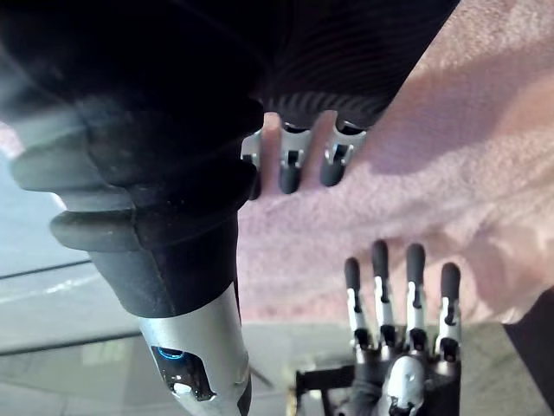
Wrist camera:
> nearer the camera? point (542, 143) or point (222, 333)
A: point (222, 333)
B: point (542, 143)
A: point (222, 333)
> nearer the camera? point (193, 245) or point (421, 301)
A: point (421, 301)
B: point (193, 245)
B: point (193, 245)
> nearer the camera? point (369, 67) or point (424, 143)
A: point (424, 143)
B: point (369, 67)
B: point (369, 67)
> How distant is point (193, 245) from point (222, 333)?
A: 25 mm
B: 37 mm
B: 37 mm
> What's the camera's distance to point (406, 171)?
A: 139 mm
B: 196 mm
B: 196 mm
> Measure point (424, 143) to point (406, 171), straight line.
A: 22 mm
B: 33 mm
A: 22 mm
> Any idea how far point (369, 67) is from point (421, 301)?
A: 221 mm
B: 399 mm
A: 221 mm
